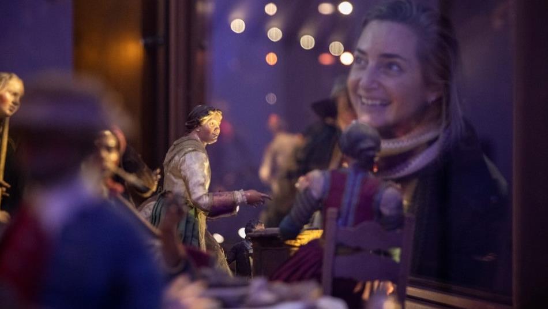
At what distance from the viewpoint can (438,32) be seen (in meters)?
5.59

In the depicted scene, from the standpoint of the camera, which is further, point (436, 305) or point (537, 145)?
point (436, 305)

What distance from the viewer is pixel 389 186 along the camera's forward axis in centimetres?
373

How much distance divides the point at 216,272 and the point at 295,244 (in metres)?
1.64

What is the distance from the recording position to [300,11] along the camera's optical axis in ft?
24.0

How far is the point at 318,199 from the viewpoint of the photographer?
3.77 meters

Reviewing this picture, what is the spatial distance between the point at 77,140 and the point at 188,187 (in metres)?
3.14

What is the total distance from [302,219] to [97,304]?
6.96 feet

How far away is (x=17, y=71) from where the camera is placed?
7883mm

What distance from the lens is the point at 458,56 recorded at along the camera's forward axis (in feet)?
18.0

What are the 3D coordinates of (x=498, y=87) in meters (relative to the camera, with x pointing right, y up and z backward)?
(1.40, 0.42, -5.16)

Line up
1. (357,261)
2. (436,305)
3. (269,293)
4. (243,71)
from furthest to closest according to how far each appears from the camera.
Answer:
(243,71), (436,305), (357,261), (269,293)

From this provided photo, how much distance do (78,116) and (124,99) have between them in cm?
734

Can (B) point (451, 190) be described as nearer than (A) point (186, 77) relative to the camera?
Yes

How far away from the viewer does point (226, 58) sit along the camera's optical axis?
8672 mm

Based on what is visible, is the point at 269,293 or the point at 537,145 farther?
the point at 537,145

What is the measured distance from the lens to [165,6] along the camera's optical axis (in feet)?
29.1

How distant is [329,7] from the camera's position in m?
6.84

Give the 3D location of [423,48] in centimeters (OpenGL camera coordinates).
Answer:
(101, 72, -560)

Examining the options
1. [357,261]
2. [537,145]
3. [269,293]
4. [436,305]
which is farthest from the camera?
[436,305]

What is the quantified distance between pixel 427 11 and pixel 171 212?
140 inches

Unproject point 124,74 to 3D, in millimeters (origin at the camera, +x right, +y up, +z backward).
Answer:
(-1630, 867, -8984)

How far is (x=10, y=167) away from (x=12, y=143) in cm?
16
